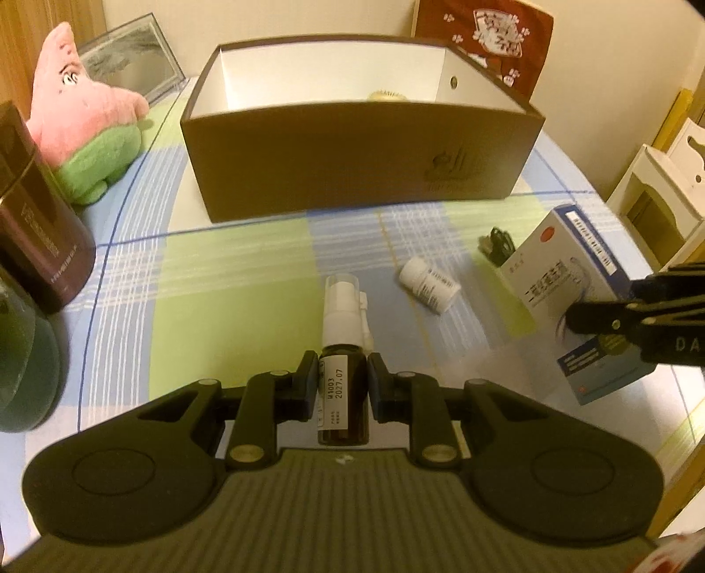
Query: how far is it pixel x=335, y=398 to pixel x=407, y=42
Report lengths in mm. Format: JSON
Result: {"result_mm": 488}
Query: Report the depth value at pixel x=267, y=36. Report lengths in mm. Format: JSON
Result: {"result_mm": 520}
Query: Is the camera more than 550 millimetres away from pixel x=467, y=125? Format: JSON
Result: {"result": false}
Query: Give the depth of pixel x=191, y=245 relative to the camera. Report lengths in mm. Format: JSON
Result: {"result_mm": 297}
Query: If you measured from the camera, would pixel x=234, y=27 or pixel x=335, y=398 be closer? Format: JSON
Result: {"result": "pixel x=335, y=398"}
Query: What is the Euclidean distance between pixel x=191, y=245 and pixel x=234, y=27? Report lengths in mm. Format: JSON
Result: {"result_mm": 509}
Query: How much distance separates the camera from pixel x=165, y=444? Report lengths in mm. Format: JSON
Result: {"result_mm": 58}
